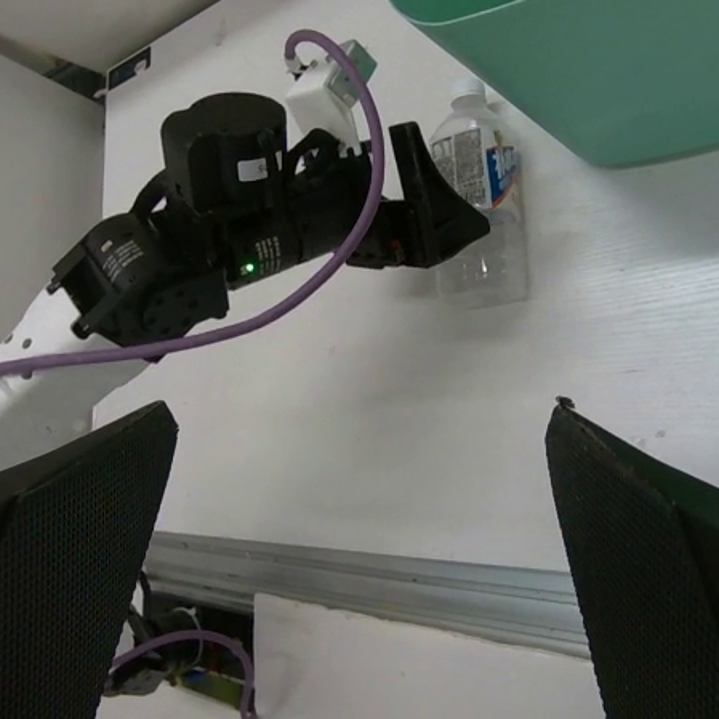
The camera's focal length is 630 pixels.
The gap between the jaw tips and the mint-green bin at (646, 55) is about 29 centimeters.
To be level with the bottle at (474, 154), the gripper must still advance 37 centimeters.
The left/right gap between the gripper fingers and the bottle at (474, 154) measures 8 centimeters to the right.
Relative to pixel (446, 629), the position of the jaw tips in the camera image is higher.
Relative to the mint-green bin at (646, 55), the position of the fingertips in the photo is lower.
